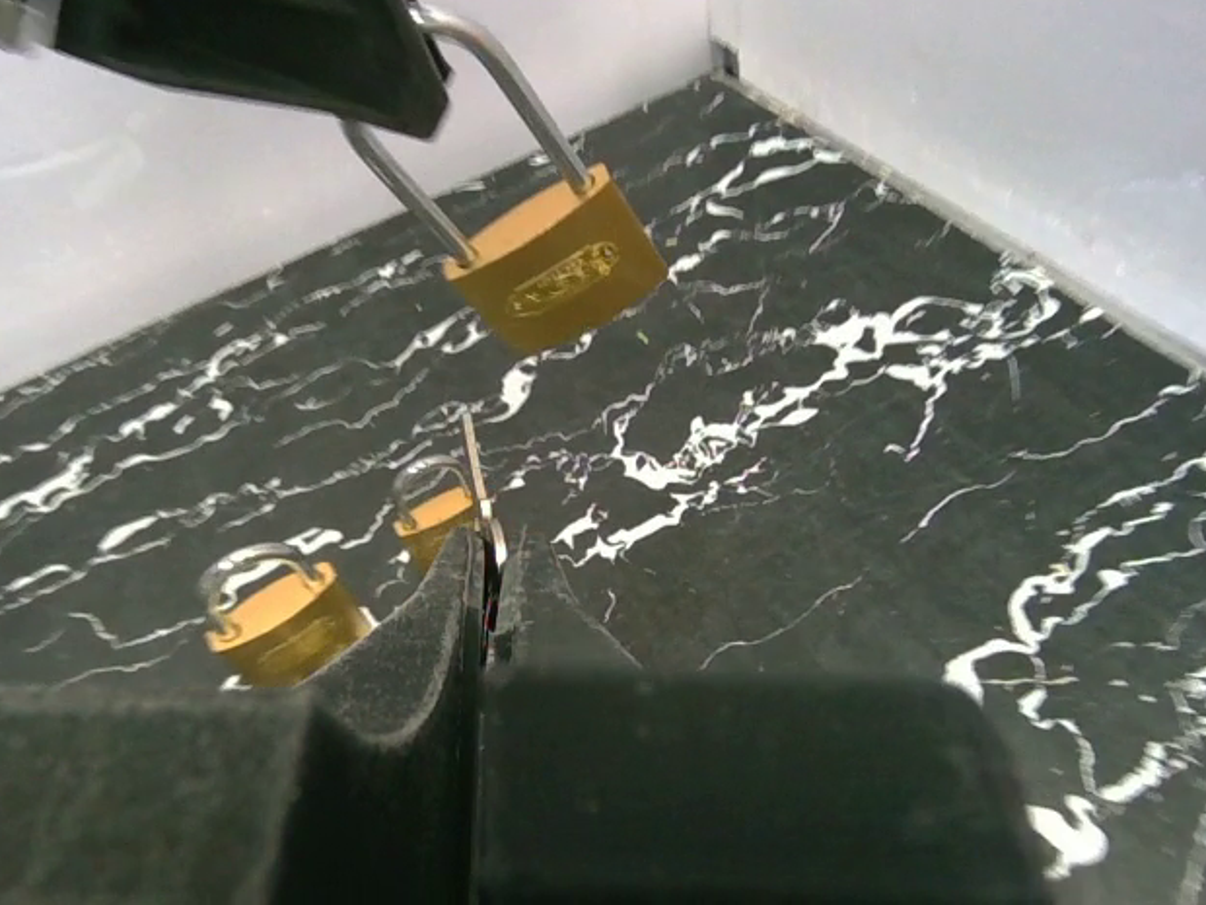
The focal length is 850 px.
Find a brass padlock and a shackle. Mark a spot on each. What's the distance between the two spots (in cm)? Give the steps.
Brass padlock: pixel (425, 520), depth ~ 31.5 cm
Shackle: pixel (442, 24), depth ~ 19.9 cm
Offset across the image ~ 12.9 cm
Depth offset = 31.5 - 19.9 = 11.6 cm
Distance = sqrt(offset across the image**2 + depth offset**2) = sqrt(12.9**2 + 11.6**2) = 17.3 cm
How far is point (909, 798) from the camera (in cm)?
3.1
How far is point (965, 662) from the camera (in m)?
0.277
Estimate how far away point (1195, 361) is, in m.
0.337
